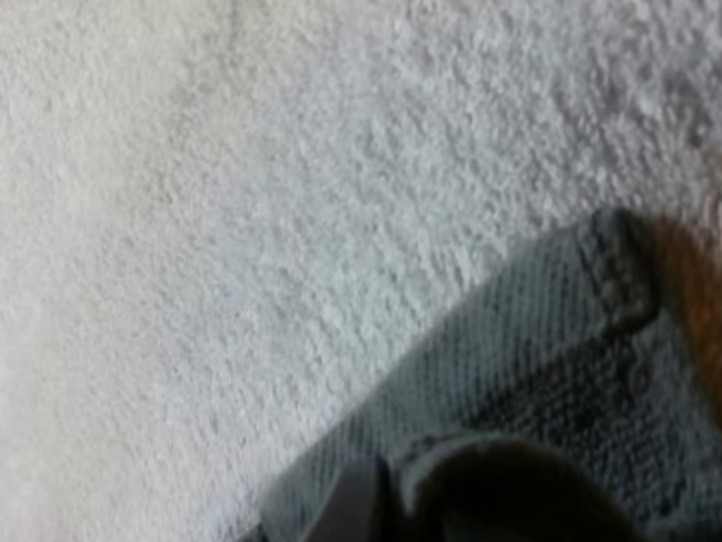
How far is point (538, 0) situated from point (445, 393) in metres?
0.072

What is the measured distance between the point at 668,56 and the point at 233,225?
0.409 ft

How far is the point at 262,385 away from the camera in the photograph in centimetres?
24.0

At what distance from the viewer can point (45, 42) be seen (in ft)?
0.938

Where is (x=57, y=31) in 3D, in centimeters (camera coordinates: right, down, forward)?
(-8.8, -6.9, 27.9)

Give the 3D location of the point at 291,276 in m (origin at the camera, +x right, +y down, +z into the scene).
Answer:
(-0.016, 0.001, 0.218)

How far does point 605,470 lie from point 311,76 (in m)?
0.098

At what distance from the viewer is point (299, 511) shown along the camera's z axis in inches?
9.06

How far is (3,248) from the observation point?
36.0cm

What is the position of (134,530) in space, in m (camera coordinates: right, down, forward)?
(-0.080, 0.092, 0.332)

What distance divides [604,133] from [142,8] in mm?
139

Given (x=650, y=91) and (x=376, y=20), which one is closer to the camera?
(x=650, y=91)

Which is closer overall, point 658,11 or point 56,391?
point 658,11

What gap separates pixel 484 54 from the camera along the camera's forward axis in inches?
6.23

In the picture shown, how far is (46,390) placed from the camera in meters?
0.365

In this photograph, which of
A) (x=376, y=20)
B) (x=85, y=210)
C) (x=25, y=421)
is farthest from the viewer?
(x=25, y=421)

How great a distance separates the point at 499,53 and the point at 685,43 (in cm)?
3.3

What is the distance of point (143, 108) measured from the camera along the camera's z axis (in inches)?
9.88

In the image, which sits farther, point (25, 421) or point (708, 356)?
point (25, 421)

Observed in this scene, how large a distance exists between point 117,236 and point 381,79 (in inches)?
5.20

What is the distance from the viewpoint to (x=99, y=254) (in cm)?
29.6

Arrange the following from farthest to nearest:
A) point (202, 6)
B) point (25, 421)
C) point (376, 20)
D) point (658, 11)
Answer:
point (25, 421), point (202, 6), point (376, 20), point (658, 11)

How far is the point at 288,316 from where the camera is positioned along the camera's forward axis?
22.2 cm
